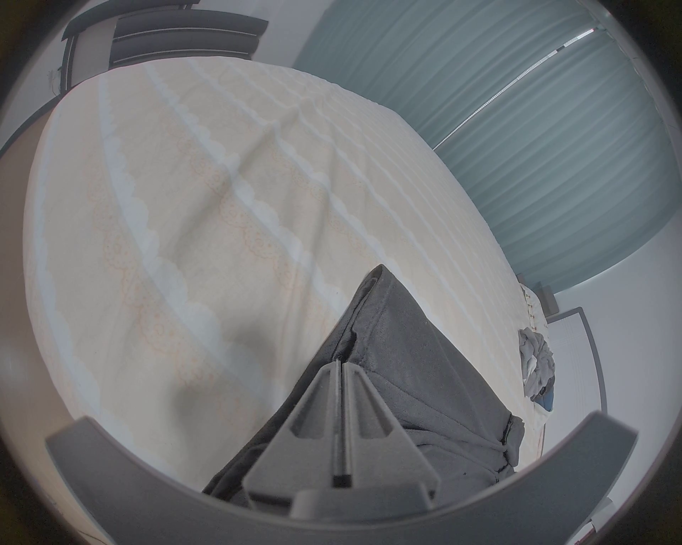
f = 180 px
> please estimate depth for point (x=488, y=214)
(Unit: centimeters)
~117.4 cm
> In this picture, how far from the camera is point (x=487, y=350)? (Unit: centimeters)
~26.1 cm
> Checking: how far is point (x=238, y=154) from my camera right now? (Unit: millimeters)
~131 mm
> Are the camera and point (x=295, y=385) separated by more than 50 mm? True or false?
true
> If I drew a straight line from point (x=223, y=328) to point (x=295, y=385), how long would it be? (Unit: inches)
~2.0 in
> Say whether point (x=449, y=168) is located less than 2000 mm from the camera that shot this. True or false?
true
